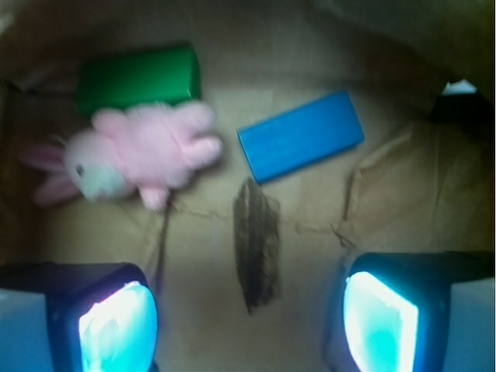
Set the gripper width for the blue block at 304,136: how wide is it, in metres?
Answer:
Probably around 0.028 m.
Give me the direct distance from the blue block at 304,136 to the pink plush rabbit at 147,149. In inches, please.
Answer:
Looks like 3.1 in.
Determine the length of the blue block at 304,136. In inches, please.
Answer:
Looks like 2.4 in.
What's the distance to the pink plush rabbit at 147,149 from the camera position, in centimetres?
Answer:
Its depth is about 11.5 cm.
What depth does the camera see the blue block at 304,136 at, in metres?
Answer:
Close to 0.132 m.
